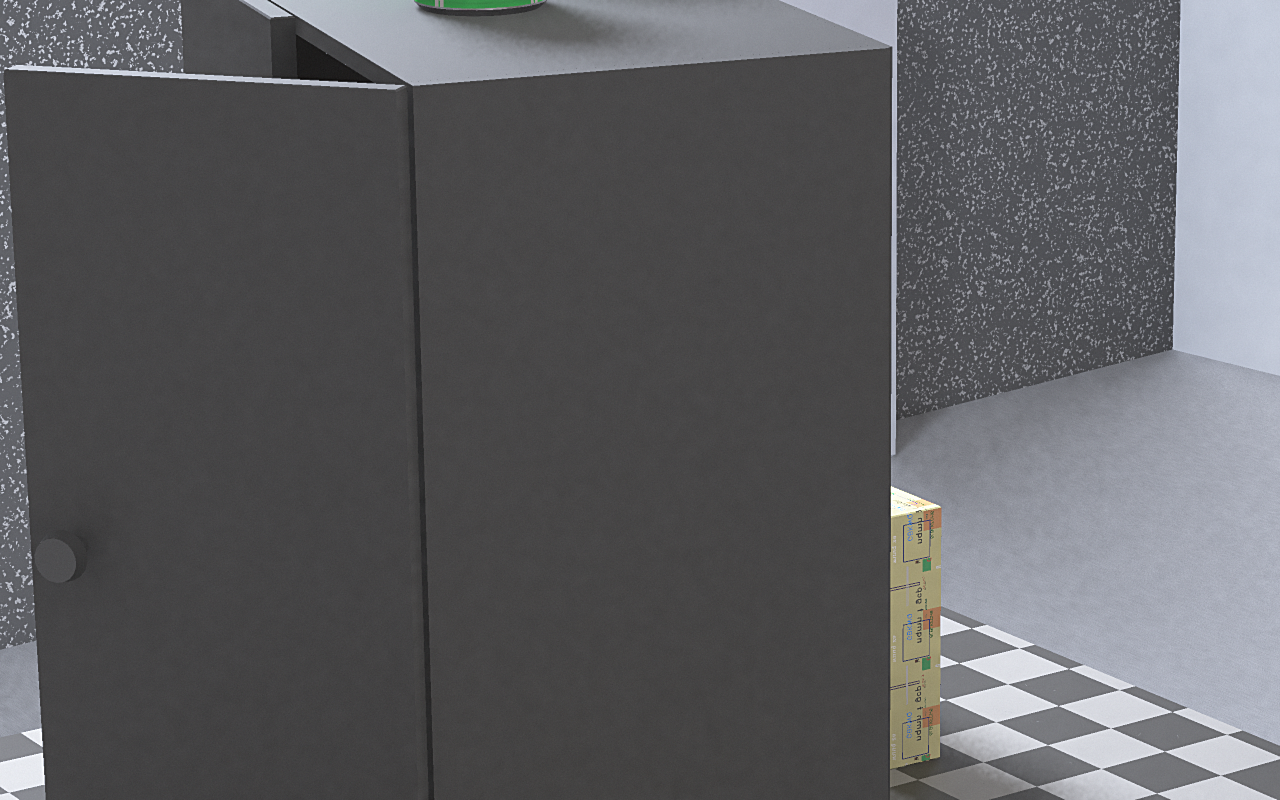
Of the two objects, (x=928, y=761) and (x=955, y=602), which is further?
(x=955, y=602)

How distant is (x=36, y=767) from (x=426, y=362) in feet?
1.958

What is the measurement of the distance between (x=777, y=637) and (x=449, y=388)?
235 mm

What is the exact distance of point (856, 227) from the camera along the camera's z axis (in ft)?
6.604

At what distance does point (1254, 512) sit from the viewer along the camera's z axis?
5053 mm

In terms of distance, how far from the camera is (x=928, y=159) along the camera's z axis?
5.443 metres

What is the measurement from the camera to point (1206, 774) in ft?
7.817

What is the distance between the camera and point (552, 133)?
194.3 centimetres

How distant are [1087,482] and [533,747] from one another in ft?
10.623

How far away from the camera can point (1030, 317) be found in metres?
5.642

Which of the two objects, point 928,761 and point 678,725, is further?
point 928,761

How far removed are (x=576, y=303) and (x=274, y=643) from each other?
0.237 meters

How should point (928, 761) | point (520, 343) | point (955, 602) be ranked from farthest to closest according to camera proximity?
point (955, 602) → point (928, 761) → point (520, 343)

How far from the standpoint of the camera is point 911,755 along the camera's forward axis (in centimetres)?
240.3

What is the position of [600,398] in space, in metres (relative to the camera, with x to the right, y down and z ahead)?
(-0.020, -0.001, 1.988)

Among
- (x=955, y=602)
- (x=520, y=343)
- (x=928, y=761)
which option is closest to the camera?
(x=520, y=343)

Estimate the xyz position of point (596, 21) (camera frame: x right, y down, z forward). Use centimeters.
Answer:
(-2.3, -20.3, 208.6)

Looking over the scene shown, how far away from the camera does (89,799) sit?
207.0 centimetres

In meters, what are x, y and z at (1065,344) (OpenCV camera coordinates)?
(0.623, -0.081, 5.702)

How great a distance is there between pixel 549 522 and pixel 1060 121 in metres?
3.695

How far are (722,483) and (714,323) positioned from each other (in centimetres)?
8.6

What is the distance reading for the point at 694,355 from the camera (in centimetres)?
200.0
